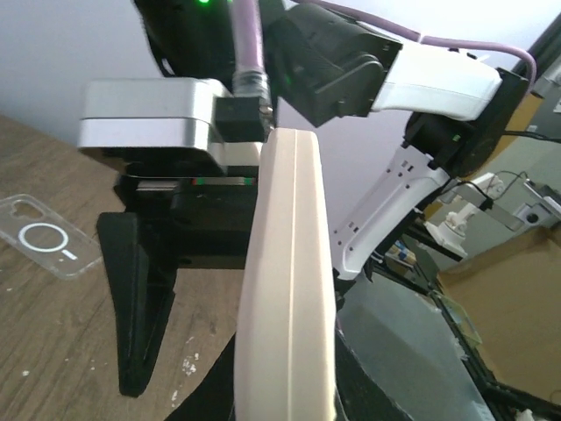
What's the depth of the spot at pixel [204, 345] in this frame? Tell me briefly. It's 45.9cm away.
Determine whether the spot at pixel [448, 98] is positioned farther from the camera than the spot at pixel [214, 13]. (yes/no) yes
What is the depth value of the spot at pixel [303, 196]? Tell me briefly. Estimated at 8.0cm.
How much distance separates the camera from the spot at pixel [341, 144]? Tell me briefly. Approximately 75.2cm.
